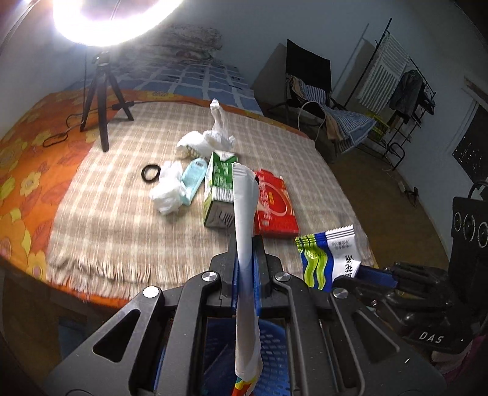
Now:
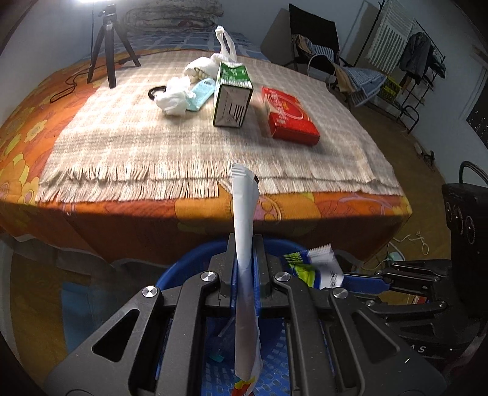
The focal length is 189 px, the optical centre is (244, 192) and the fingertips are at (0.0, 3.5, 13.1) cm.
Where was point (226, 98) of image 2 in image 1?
[216, 208]
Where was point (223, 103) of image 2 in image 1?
[214, 212]
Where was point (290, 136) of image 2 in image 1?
[272, 235]
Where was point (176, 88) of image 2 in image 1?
[169, 181]
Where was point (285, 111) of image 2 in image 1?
[270, 207]
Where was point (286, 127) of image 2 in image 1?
[269, 230]
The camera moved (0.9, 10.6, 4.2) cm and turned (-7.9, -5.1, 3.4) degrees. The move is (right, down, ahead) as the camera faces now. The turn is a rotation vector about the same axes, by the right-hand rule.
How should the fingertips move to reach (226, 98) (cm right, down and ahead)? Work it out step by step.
Match in image 1: (216, 208)
Lens distortion: too large to triangulate
Depth by eye ≈ 21.1 cm
Right of the camera ≈ -2.2 cm
Down from the camera ≈ -11.7 cm
Offset = (right, down, depth) - fingertips = (-2.2, -11.7, 21.1) - (0.0, 3.5, 13.1) = (-2.2, -15.2, 8.0) cm
Between the fingers? no
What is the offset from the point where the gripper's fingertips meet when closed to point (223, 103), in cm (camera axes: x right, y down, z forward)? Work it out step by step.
Match in image 1: (214, 212)
Lens distortion: too large to triangulate
Depth by eye ≈ 21.7 cm
Right of the camera ≈ -2.6 cm
Down from the camera ≈ -11.2 cm
Offset = (right, down, depth) - fingertips = (-2.6, -11.2, 21.7) - (0.0, 3.5, 13.1) = (-2.6, -14.7, 8.6) cm
Between the fingers? no
